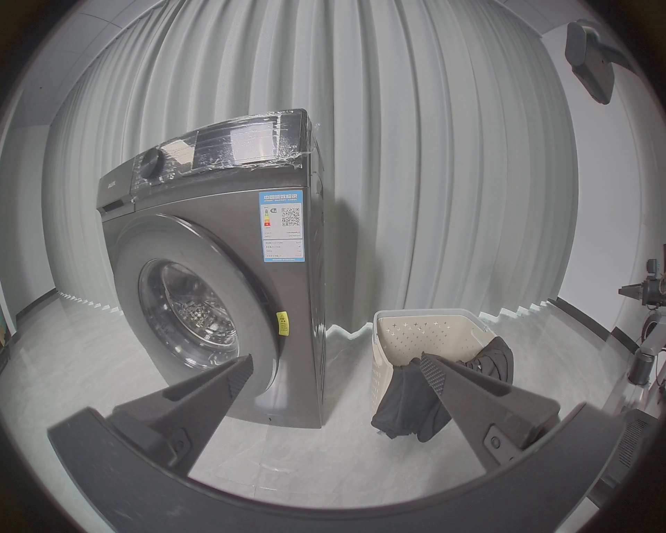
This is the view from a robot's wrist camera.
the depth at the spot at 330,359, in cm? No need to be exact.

Roughly 80 cm.

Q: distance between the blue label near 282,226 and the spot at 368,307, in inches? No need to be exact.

roughly 32 in

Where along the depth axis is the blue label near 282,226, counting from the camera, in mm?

Estimated at 262 mm.

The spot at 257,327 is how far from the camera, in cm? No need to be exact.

The spot at 257,327 sits about 28 cm away.

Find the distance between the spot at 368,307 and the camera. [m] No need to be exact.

It's about 0.97 m away.

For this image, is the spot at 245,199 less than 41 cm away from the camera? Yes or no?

Yes

